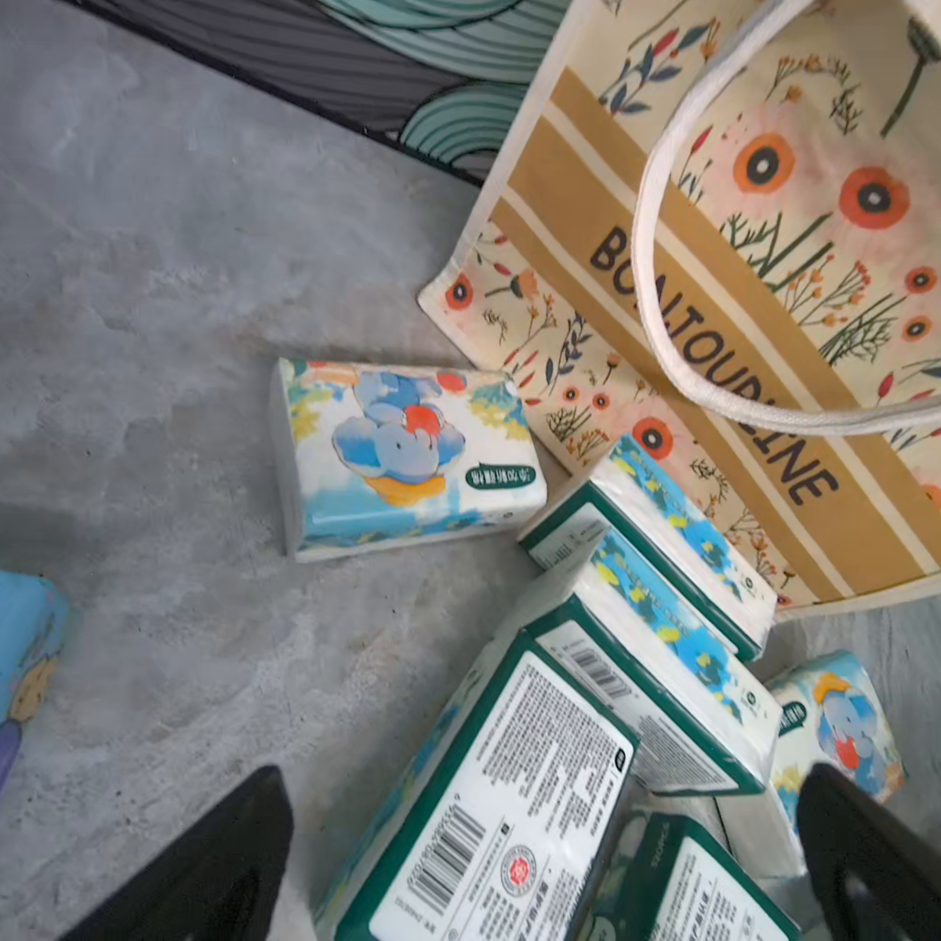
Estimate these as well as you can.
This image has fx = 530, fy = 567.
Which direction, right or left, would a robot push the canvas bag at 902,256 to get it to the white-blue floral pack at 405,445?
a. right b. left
b. left
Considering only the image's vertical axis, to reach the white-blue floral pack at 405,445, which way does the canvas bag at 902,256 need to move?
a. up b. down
b. down
